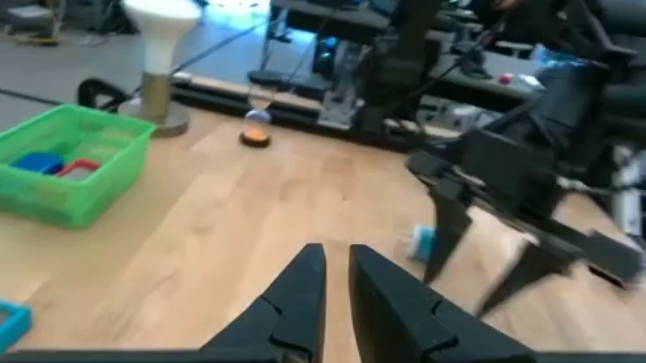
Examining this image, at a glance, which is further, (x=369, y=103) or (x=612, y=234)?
(x=369, y=103)

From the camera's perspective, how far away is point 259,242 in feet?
1.319

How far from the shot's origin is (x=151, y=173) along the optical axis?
1.543ft

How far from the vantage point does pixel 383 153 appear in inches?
26.00

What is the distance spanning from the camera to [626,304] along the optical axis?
17.29 inches

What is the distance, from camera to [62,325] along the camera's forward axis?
10.67 inches

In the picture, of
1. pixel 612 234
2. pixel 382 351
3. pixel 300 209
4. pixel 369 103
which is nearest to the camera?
pixel 382 351

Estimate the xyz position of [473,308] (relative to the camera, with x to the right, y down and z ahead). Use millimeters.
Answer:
(132, 112, 385)

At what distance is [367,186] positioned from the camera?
0.550 m

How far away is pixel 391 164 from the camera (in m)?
0.630

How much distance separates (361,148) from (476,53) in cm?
64.5

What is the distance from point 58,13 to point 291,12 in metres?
3.505

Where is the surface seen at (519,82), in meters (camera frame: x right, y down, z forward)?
(0.457, -0.231, 1.027)

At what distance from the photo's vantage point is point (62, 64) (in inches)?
122.64

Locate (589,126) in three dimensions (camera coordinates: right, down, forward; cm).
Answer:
(18.1, -3.8, 30.2)

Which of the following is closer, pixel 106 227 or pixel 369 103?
pixel 106 227

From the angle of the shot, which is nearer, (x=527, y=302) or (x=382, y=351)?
(x=382, y=351)

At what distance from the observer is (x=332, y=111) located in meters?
0.713

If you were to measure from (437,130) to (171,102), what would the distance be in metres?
0.438

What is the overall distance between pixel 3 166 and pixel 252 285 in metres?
0.224

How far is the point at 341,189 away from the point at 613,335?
0.301 m

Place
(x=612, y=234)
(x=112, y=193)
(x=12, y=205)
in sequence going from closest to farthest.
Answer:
(x=12, y=205) → (x=112, y=193) → (x=612, y=234)

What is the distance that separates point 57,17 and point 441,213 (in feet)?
13.725
